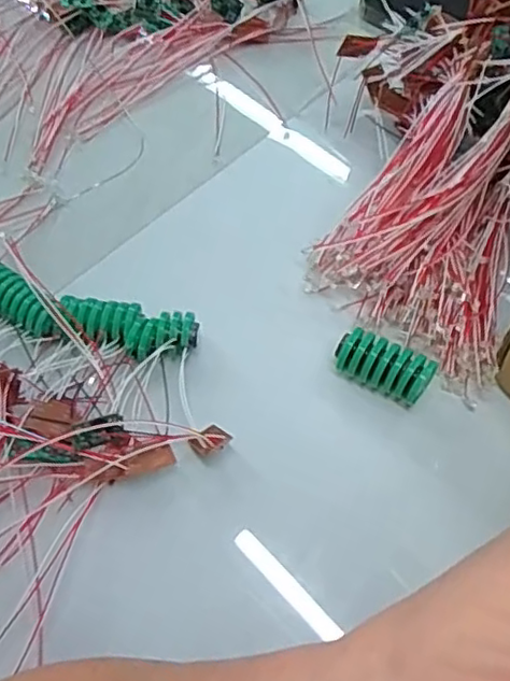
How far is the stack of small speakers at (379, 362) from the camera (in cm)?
38.5
